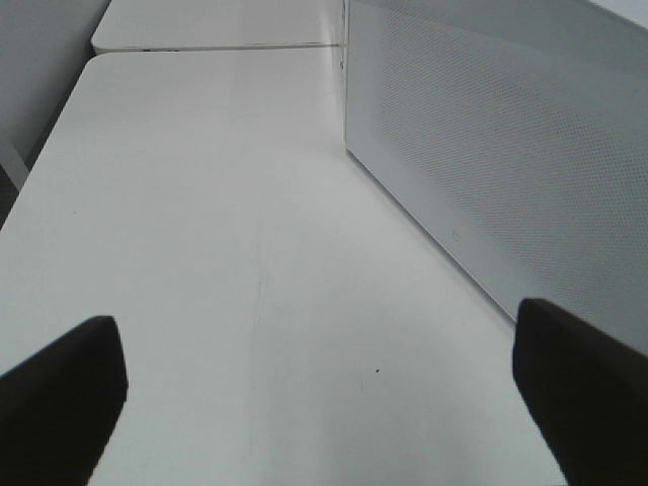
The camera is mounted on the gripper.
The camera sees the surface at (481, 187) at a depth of 374 mm.
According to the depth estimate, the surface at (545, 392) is 108 mm from the camera.
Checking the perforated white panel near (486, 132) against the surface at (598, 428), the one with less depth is the surface at (598, 428).
